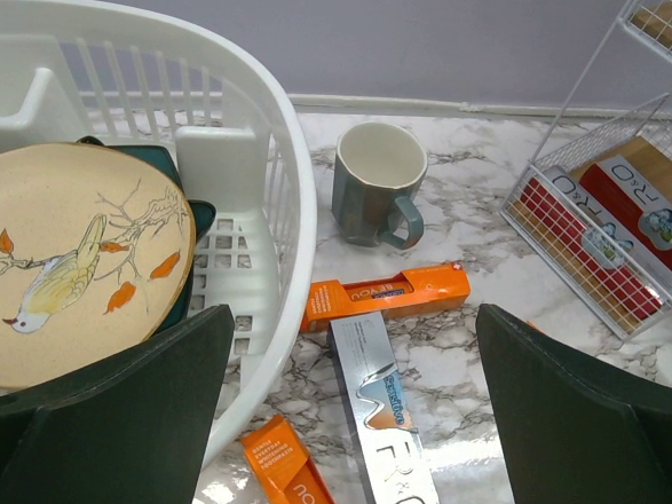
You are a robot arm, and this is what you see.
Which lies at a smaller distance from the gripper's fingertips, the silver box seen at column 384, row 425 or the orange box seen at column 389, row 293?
silver box
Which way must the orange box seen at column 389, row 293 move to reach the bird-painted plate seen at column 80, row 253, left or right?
left
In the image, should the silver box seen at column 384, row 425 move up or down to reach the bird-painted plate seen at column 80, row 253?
up
